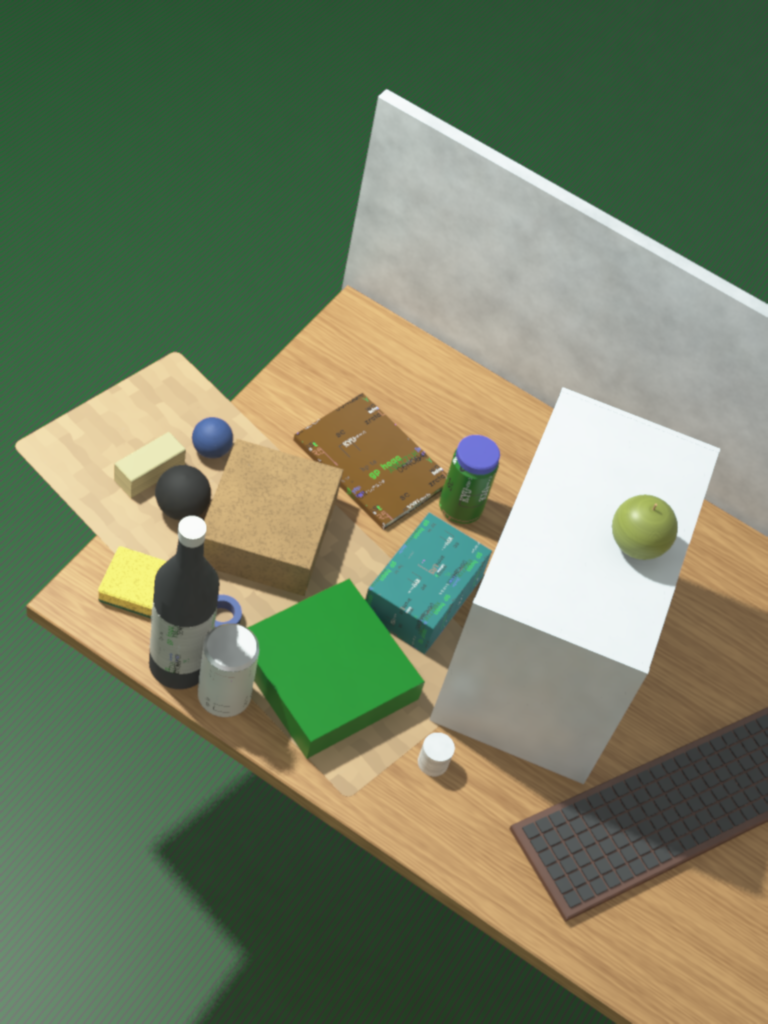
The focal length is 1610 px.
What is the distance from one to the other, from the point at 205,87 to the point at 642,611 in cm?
259.5

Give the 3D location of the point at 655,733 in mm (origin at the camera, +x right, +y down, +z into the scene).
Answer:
(348, 284, 2061)

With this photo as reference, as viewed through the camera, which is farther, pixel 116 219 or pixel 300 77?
pixel 300 77

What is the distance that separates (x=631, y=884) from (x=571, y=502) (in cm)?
46.2

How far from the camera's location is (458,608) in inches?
83.30

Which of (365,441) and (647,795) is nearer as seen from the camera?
(647,795)

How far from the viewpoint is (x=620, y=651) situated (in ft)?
5.864

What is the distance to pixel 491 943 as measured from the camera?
284.6 cm

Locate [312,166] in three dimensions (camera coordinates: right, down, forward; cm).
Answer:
(-17.4, -84.0, 391.2)

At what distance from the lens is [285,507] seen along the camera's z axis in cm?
209.4

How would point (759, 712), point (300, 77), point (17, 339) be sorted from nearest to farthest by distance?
point (759, 712) → point (17, 339) → point (300, 77)

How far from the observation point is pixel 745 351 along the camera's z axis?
2077 millimetres

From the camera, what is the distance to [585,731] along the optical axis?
6.267 feet

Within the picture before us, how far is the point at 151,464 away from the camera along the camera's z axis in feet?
6.996

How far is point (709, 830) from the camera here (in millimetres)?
1974

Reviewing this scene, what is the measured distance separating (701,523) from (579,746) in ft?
1.552

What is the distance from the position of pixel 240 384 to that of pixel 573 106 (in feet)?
4.337

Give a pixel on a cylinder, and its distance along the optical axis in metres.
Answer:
(435,754), 1.948 metres

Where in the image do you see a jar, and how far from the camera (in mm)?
[469,479], 2116 mm
